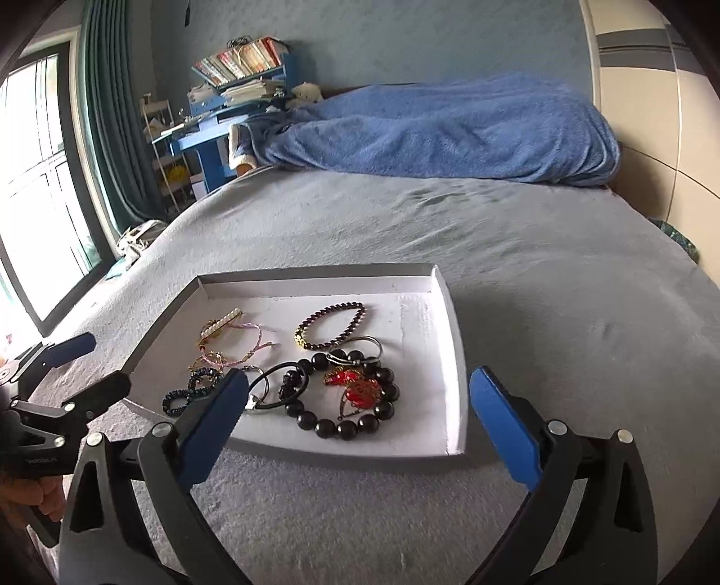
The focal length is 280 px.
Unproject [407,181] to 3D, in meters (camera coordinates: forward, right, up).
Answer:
(0.673, 0.132, 0.298)

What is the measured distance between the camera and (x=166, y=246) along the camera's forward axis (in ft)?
1.609

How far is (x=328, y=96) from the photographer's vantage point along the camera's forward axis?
1295mm

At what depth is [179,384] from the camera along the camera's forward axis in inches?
8.54

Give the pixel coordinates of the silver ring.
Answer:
[257,383]

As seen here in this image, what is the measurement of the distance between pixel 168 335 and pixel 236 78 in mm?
1690

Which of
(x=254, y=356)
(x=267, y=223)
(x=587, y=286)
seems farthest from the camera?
(x=267, y=223)

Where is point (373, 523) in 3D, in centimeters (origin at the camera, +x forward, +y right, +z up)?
(12.3, 1.0, -13.5)

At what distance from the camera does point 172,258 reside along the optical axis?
448 mm

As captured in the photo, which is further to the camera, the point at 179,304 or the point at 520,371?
the point at 179,304

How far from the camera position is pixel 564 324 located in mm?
225

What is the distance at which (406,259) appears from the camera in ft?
1.173

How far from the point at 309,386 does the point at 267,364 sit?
0.160ft

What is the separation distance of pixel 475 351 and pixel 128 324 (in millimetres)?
441

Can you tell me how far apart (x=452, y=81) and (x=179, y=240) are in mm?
1183

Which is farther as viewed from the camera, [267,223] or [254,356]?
[267,223]

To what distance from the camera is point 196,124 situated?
1.140m

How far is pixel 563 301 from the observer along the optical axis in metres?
0.250

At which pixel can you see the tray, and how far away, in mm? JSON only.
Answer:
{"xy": [455, 360], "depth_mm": 177}
